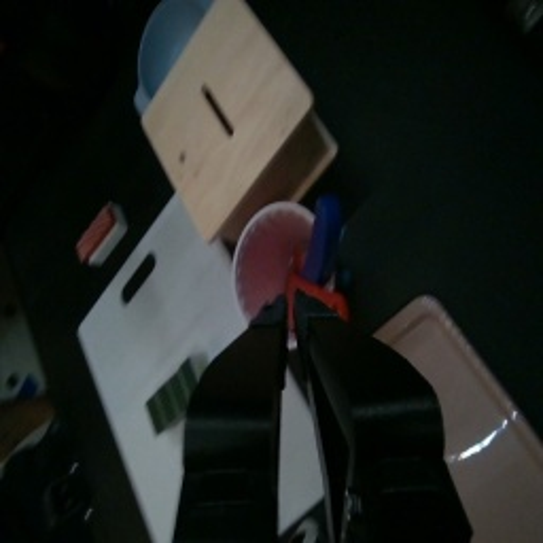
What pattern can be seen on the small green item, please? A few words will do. Light and dark green stripes
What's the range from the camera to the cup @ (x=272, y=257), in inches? around 14.8 inches
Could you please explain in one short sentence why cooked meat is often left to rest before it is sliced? Resting helps the meat keep more of its juices when it is sliced.
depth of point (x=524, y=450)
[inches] around 12.4 inches
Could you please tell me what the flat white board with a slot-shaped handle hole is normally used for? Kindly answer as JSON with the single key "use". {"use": "cutting food on"}
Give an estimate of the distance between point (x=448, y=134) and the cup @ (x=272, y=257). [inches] around 8.6 inches
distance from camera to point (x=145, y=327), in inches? around 19.6 inches
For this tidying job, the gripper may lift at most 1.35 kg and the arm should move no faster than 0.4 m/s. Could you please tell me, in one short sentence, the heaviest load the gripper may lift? The gripper may lift at most 1.35 kg.
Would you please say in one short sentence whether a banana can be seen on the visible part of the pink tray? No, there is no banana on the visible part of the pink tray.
